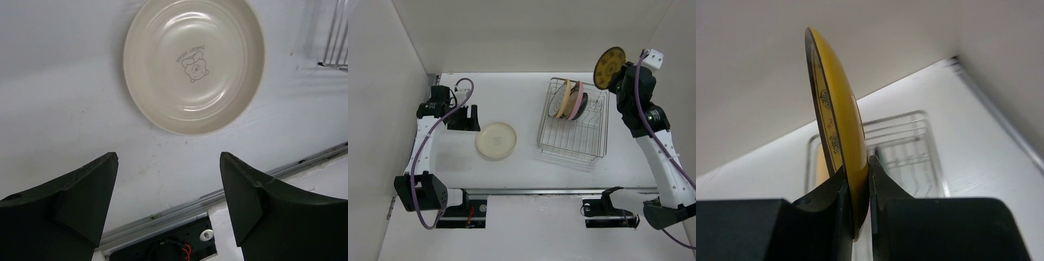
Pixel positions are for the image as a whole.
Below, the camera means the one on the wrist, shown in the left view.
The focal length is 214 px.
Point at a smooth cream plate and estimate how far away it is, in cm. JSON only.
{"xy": [163, 82], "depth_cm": 29.4}
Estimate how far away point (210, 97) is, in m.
0.320
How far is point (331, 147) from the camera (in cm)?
43.3
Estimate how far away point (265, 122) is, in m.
0.368
